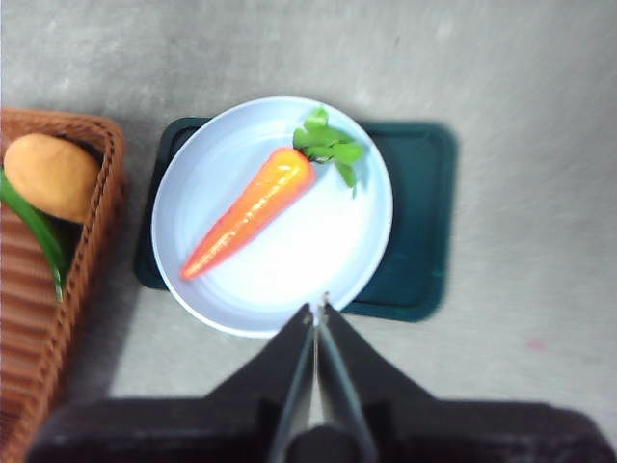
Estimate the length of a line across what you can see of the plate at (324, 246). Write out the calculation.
True size ≈ 19.6 cm
Edge pixels: (155, 258), (385, 170)
Apparent size = sqrt((385 - 155)^2 + (258 - 170)^2) = 246 px
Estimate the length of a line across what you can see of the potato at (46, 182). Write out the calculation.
True size ≈ 5.9 cm
Edge pixels: (38, 207), (61, 139)
Apparent size = sqrt((61 - 38)^2 + (207 - 139)^2) = 72 px
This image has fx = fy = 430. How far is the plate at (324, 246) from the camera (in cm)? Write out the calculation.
Distance from the camera = focal length * true size / apparent size = 430 * 19.6 / 246 = 34.3 cm
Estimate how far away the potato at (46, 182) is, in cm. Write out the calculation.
Distance from the camera = focal length * true size / apparent size = 430 * 5.9 / 72 = 35.2 cm
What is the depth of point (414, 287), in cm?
33.4
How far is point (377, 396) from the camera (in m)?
0.08
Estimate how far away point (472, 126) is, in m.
0.36
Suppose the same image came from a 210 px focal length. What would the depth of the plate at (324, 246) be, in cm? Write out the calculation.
Distance from the camera = focal length * true size / apparent size = 210 * 19.6 / 246 = 16.7 cm
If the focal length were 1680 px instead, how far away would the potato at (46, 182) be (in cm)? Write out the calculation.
Distance from the camera = focal length * true size / apparent size = 1680 * 5.9 / 72 = 137.7 cm
